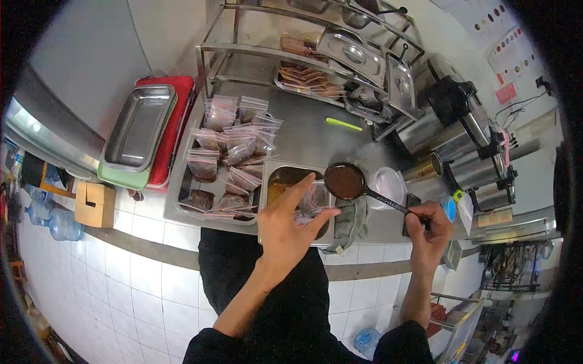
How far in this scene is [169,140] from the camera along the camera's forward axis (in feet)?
1.358

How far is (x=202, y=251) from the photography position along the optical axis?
49.4cm

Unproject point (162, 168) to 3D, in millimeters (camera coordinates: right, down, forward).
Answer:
(-318, -53, 412)

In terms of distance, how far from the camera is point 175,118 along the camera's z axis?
1.387 feet

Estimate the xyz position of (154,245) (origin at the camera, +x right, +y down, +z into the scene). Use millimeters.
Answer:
(-914, 399, 1033)

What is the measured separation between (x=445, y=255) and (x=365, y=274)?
0.981 meters

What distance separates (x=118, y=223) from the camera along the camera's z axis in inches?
37.85

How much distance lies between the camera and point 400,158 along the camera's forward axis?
557mm

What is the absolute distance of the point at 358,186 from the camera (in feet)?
0.657

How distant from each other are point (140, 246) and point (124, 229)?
17.9 cm

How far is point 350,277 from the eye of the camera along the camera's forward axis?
4.432ft

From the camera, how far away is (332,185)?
200 millimetres

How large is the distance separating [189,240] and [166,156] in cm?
90.7

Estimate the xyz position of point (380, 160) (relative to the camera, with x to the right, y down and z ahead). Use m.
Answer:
(0.327, -0.094, 0.573)

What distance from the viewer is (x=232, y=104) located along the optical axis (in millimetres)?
436
